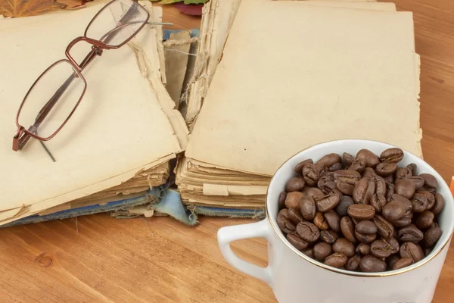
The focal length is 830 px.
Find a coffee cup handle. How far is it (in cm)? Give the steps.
Pixel: (242, 235)
Endpoints: (234, 225), (270, 285)
Span in the image = sqrt((270 - 234)**2 + (285 - 225)**2) = 70 px
Physical span ~ 3.1 cm
Distance from the camera = focal length * physical span / span in the image = 830 * 3.1 / 70 = 36.8 cm
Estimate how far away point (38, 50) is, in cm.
50.2
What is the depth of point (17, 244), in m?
0.434
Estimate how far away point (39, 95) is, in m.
0.471
